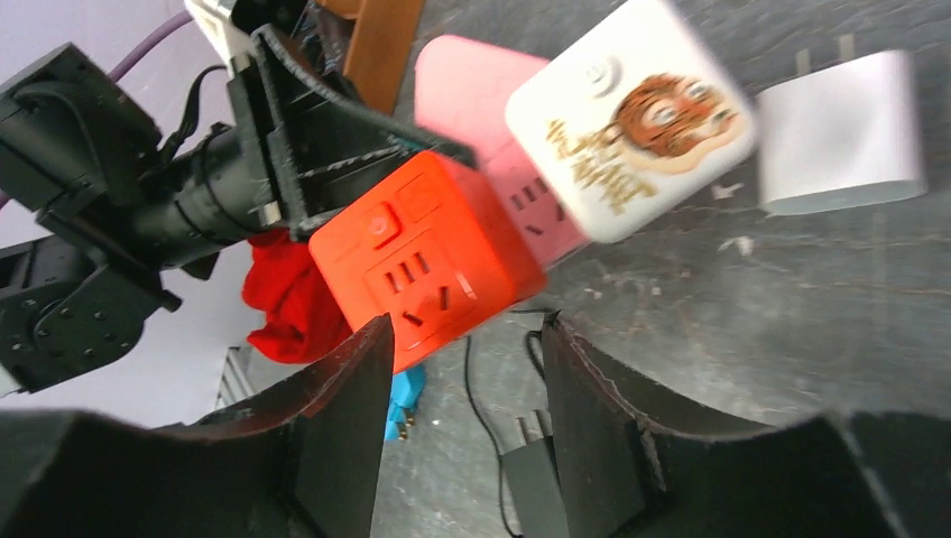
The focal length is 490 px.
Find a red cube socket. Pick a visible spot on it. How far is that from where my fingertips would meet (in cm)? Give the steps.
Where the fingertips would meet: at (468, 325), depth ≈ 15.0 cm
Red cube socket: at (421, 252), depth ≈ 16.1 cm
Ahead = object depth - fingertip depth = 16.1 - 15.0 = 1.1 cm
Right of the fingertips ≈ -1.6 cm
Down from the fingertips ≈ -2.3 cm
Total distance = √(ahead² + right² + down²) = √(1.1² + (-1.6)² + (-2.3)²) = 3.0 cm
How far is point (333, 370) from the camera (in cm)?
9.8
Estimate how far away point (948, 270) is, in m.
0.15
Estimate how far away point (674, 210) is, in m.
0.22
